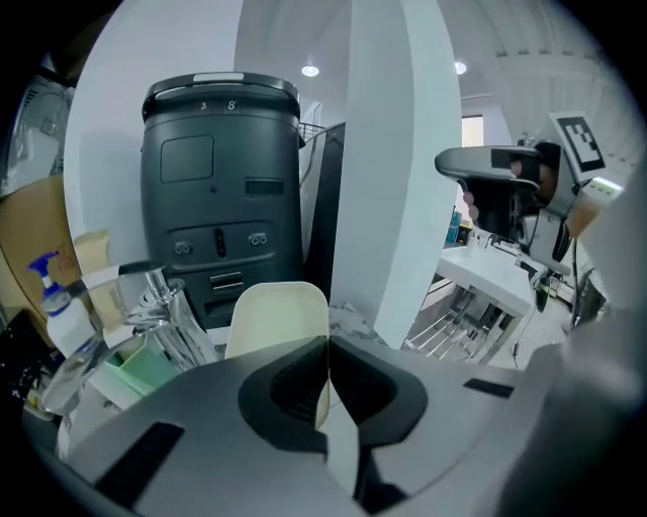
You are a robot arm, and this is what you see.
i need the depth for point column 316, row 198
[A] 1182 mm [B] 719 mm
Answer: [B] 719 mm
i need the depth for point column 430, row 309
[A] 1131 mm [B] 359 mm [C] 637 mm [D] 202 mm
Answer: [A] 1131 mm
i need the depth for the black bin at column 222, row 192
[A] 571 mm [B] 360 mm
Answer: [B] 360 mm
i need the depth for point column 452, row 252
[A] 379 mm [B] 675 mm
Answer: [B] 675 mm
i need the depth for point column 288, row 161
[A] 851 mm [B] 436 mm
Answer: [B] 436 mm
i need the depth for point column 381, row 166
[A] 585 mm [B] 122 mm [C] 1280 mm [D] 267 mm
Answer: [D] 267 mm
